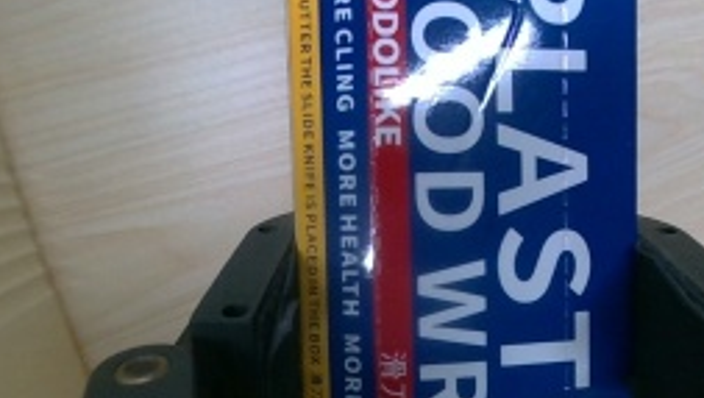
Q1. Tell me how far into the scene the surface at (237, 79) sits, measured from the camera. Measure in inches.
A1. ~9.7 in.

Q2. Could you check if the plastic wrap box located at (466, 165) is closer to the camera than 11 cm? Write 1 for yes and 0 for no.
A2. 1

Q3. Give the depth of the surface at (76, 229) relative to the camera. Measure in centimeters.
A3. ~24.8 cm.

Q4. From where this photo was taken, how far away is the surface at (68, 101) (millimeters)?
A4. ~242 mm.

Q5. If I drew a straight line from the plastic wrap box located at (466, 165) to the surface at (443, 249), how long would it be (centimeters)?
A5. ~1.2 cm.

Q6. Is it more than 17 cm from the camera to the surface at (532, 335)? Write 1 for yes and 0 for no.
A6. 0

